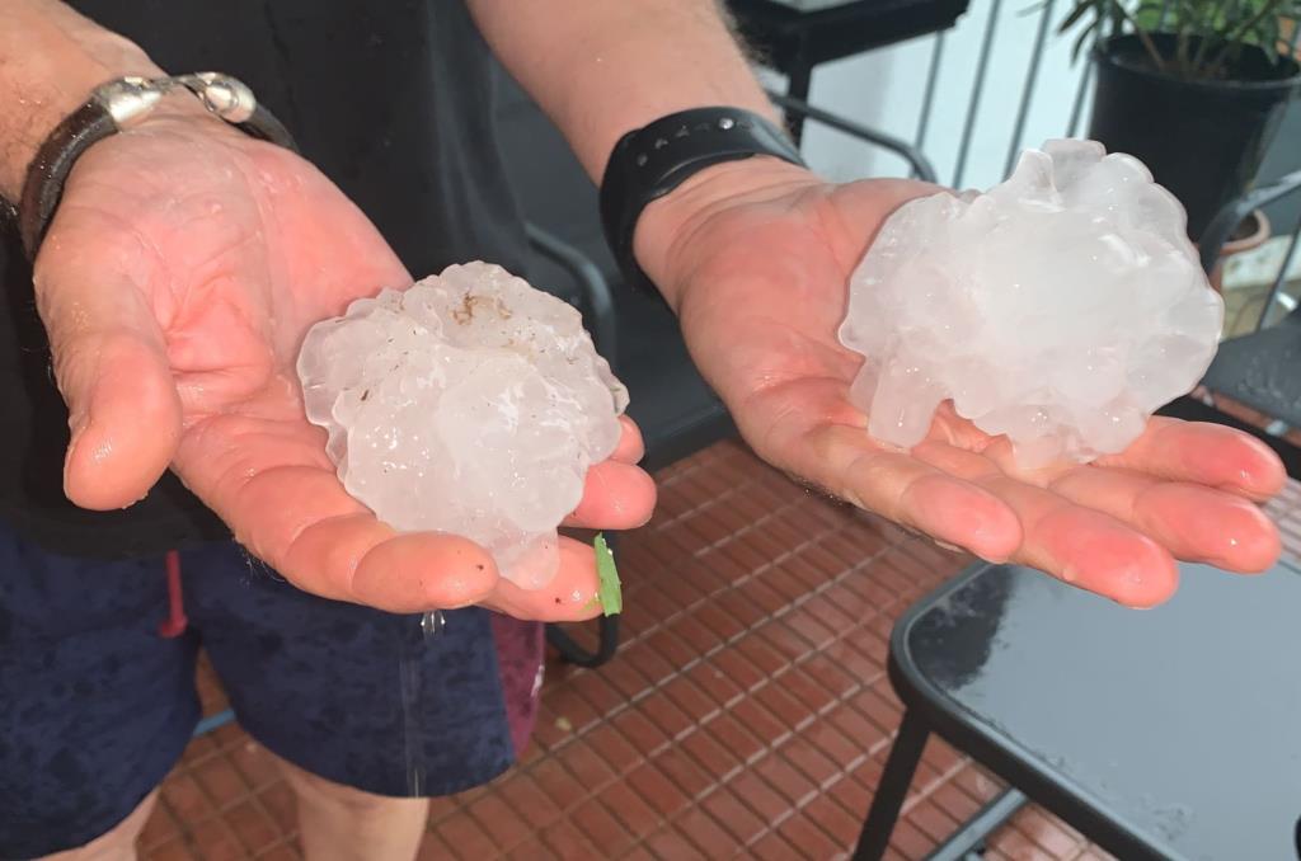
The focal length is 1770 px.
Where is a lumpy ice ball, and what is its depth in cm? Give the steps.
Location: (1033, 307)
Edge pixels: (849, 346), (1202, 273)
Size in the image = sqrt((1202 - 849)^2 + (346 - 273)^2) = 360 px
True size ≈ 9.4 cm
Depth = focal length * true size / size in the image = 1770 * 9.4 / 360 = 46.2 cm
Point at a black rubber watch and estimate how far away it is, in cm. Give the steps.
Location: (676, 163)
Edge pixels: (601, 220), (755, 113)
Size in the image = sqrt((755 - 601)^2 + (220 - 113)^2) = 188 px
True size ≈ 5.5 cm
Depth = focal length * true size / size in the image = 1770 * 5.5 / 188 = 51.8 cm
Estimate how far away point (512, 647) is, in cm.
57.1
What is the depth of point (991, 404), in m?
0.457
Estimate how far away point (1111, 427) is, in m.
0.442
